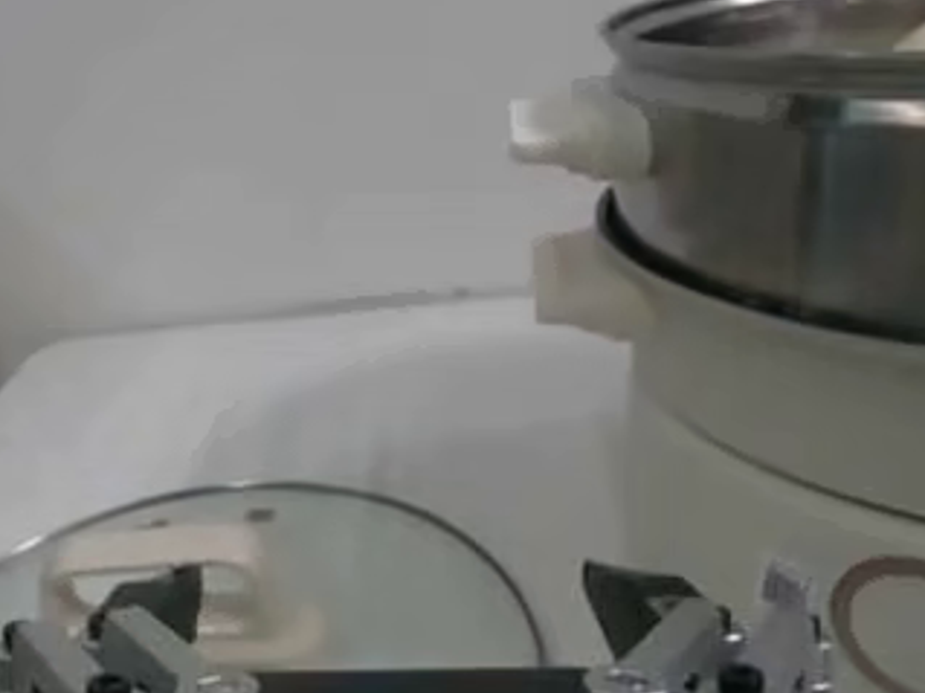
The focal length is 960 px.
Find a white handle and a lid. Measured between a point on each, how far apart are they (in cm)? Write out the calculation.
White handle: at (578, 126), depth ≈ 31.5 cm
Lid: at (352, 584), depth ≈ 41.5 cm
Gap in the image plane ≈ 19.0 cm
Depth gap = 41.5 − 31.5 = 10.0 cm
Distance = √(gap in the image plane² + depth gap²) = √(19.0² + 10.0²) = 21.5 cm
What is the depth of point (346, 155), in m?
0.681
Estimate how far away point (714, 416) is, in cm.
31.4
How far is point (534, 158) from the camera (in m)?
0.318
